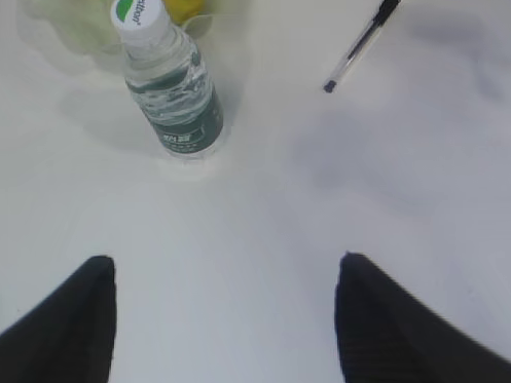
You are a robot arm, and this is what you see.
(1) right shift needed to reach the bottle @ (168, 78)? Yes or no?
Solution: No
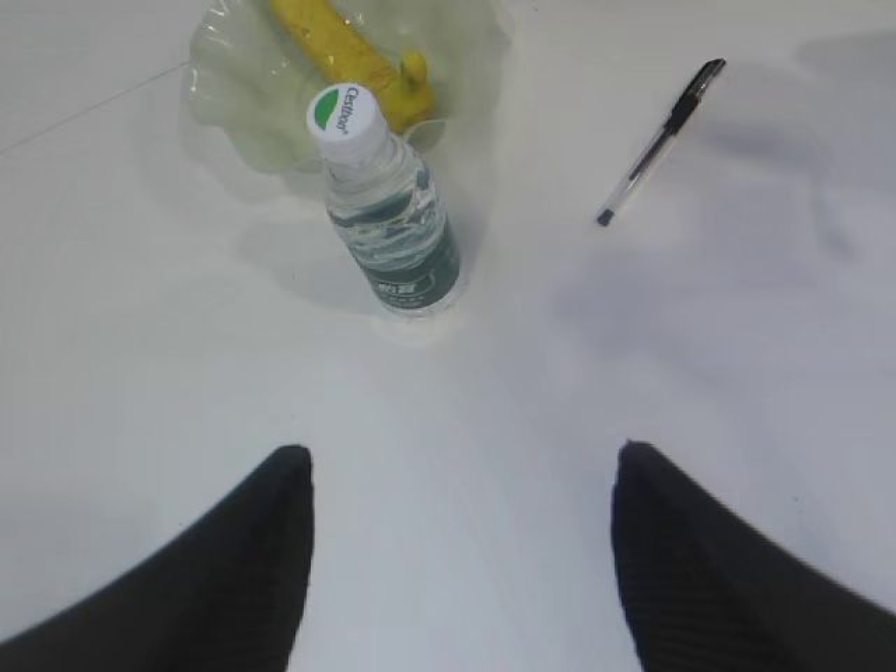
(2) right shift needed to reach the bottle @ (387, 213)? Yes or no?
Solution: No
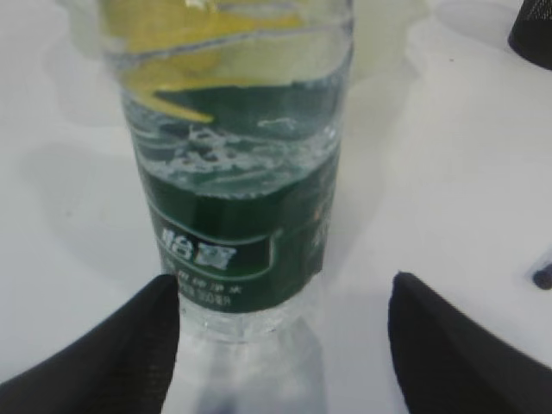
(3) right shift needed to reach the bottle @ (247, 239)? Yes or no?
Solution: No
